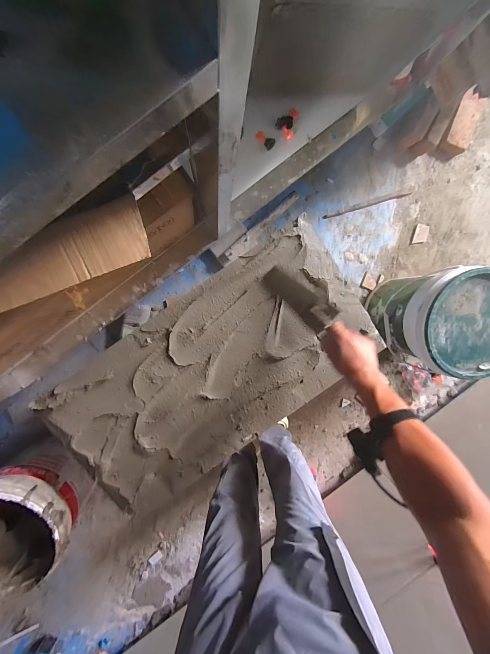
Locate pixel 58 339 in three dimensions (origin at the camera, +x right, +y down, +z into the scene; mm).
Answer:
(-556, 38, 823)

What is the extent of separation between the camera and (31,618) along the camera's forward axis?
47.78 inches

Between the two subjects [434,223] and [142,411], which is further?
[434,223]

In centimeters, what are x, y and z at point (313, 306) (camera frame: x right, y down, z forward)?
(15.7, -4.8, 63.1)

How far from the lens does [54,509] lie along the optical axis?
0.78m

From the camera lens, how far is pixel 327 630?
14.97 inches

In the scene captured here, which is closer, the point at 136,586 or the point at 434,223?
the point at 434,223

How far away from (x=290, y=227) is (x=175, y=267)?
36.1 cm

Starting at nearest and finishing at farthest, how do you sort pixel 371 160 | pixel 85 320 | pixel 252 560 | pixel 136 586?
pixel 252 560
pixel 85 320
pixel 371 160
pixel 136 586

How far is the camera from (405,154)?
995 millimetres

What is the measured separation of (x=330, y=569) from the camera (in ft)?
1.48

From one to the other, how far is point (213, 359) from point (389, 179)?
3.110 ft

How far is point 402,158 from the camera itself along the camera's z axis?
1.00 meters

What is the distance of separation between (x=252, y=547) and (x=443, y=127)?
1373 millimetres

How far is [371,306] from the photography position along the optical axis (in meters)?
1.08

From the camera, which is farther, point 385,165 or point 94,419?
point 385,165

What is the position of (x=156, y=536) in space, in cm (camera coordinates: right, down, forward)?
(-38.4, 90.5, 119.4)

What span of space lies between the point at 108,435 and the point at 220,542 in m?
0.36

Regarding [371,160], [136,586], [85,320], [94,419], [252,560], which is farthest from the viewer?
[136,586]

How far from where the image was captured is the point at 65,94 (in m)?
0.17

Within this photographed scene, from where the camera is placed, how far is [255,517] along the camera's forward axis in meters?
0.73

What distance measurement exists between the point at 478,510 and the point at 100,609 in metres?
1.68

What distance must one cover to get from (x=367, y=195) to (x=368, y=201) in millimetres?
20
